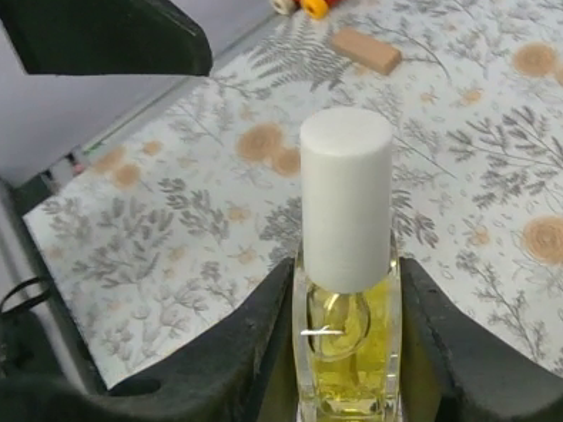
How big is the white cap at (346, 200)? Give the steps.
True size ≈ 3.3 cm
Edge pixels: (346, 109), (346, 292)
Size in the image = 292 - 109 = 183 px
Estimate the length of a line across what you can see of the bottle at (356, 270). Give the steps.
True size ≈ 1.9 cm
Edge pixels: (295, 270), (398, 270)
Size in the image = 398 - 295 = 103 px
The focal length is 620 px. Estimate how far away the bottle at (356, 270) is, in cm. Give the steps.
Depth = focal length * true size / size in the image = 620 * 1.9 / 103 = 11.4 cm
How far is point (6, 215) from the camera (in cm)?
62.2
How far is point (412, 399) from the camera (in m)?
0.103
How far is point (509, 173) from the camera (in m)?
0.503
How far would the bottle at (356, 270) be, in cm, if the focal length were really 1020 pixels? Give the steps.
Depth = focal length * true size / size in the image = 1020 * 1.9 / 103 = 18.8 cm
